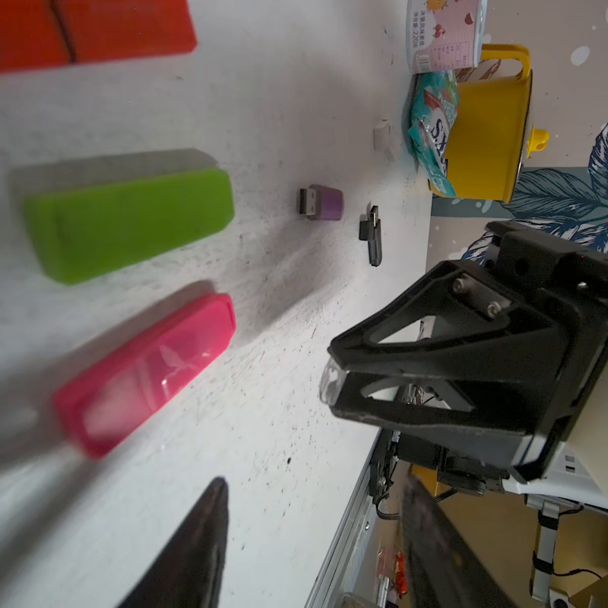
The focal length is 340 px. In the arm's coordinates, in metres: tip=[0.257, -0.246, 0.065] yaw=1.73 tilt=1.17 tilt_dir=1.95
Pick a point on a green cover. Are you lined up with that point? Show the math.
Green cover: at (101, 229)
Spot straight below the gripper: (174, 440)
Offset right in the image ≈ -0.020 m
Offset up in the image ≈ 0.068 m
Image right, in the arm's axes = (cos(yaw), sin(yaw)) = (cos(1.73), sin(1.73)) = (-0.159, 0.987)
Image up, in the arm's axes = (-sin(yaw), cos(yaw)) = (-0.987, -0.159)
Move = offset right × image right + offset up × image up = -0.020 × (-0.159, 0.987) + 0.068 × (-0.987, -0.159) = (-0.064, -0.031) m
New position = tip + move = (0.257, -0.246) + (-0.064, -0.031) = (0.193, -0.277) m
Length of the move = √((-0.064)² + (-0.031)²) = 0.071 m
Lined up (within 0.02 m)? 0.071 ≥ 0.02, so no
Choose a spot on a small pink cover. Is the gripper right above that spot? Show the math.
Small pink cover: at (118, 393)
Spot straight below the gripper: (174, 440)
Offset right in the image ≈ -0.022 m
Offset up in the image ≈ 0.030 m
Image right, in the arm's axes = (cos(yaw), sin(yaw)) = (cos(1.73), sin(1.73)) = (-0.159, 0.987)
Image up, in the arm's axes = (-sin(yaw), cos(yaw)) = (-0.987, -0.159)
Move = offset right × image right + offset up × image up = -0.022 × (-0.159, 0.987) + 0.030 × (-0.987, -0.159) = (-0.026, -0.026) m
New position = tip + move = (0.257, -0.246) + (-0.026, -0.026) = (0.231, -0.272) m
Length of the move = √((-0.026)² + (-0.026)²) = 0.037 m
Lined up (within 0.02 m)? 0.037 ≥ 0.02, so no
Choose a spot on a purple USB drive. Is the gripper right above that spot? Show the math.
Purple USB drive: at (321, 201)
Spot straight below the gripper: (174, 440)
Offset right in the image ≈ 0.099 m
Offset up in the image ≈ 0.073 m
Image right, in the arm's axes = (cos(yaw), sin(yaw)) = (cos(1.73), sin(1.73)) = (-0.159, 0.987)
Image up, in the arm's axes = (-sin(yaw), cos(yaw)) = (-0.987, -0.159)
Move = offset right × image right + offset up × image up = 0.099 × (-0.159, 0.987) + 0.073 × (-0.987, -0.159) = (-0.088, 0.086) m
New position = tip + move = (0.257, -0.246) + (-0.088, 0.086) = (0.169, -0.160) m
Length of the move = √((-0.088)² + 0.086²) = 0.123 m
Lined up (within 0.02 m)? 0.123 ≥ 0.02, so no
